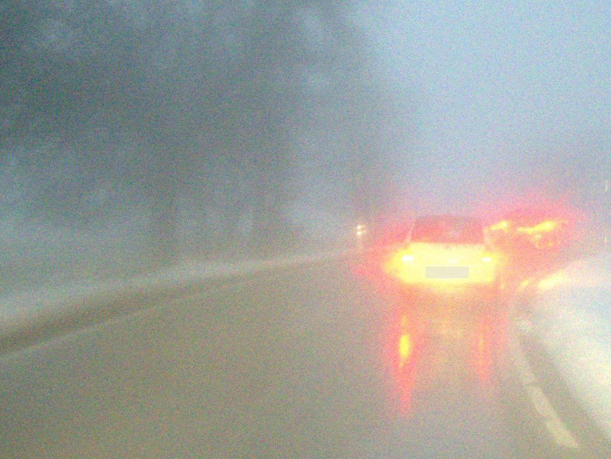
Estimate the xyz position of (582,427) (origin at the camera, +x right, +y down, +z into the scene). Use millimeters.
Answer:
(1951, 1384, 11974)

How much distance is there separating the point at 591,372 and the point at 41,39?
30.6 ft

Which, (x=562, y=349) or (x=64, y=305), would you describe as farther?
(x=64, y=305)

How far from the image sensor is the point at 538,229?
4874cm

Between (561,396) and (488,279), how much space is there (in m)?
12.4

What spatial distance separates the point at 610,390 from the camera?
14.3m

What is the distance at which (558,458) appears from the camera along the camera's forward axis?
10.2m

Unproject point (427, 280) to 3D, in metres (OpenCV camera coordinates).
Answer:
(1.87, 0.78, 26.15)

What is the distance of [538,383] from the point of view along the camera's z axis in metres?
14.7

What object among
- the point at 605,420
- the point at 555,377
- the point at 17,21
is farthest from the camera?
the point at 17,21

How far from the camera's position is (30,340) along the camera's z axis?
59.9 feet

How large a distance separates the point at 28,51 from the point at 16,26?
16.2 inches

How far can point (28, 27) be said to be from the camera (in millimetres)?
22029

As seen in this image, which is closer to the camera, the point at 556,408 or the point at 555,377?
the point at 556,408

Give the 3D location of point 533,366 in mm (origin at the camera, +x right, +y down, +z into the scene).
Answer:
(2171, 1290, 16162)

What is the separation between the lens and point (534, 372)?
51.4 ft

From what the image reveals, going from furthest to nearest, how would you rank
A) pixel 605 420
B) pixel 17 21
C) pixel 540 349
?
pixel 17 21
pixel 540 349
pixel 605 420

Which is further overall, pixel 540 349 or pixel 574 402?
pixel 540 349

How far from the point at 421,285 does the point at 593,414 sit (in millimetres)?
13478

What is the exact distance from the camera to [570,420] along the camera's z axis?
477 inches

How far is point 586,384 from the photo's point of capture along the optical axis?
14710 mm

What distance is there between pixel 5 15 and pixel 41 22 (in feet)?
1.96

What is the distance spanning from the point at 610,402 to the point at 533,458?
344cm
